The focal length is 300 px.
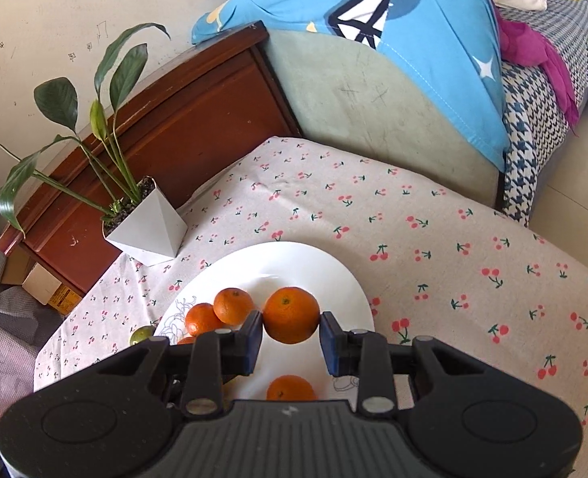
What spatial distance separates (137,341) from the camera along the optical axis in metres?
0.252

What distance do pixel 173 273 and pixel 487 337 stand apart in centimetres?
32.0

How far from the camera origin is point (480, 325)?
0.162 meters

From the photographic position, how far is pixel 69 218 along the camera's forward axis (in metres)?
0.332

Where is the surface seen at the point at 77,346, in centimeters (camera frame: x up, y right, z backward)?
(-14.9, -30.4, -32.1)

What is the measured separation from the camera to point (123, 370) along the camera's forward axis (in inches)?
2.70

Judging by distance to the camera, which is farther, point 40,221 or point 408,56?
point 40,221

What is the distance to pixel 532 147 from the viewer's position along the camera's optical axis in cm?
25.2

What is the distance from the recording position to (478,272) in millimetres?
184

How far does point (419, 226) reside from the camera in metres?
0.229

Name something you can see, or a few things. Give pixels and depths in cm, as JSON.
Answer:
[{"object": "orange", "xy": [291, 315], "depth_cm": 13.0}, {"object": "plate", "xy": [333, 271], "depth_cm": 22.3}]

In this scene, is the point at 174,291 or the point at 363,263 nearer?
the point at 363,263

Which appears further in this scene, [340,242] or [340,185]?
[340,185]

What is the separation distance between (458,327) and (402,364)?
0.112m

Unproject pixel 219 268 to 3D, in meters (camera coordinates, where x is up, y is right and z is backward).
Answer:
(-0.028, -0.071, -0.281)

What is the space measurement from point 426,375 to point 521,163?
1.058 ft

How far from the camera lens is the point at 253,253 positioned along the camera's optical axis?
27.3cm

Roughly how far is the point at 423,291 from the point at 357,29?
0.784 feet
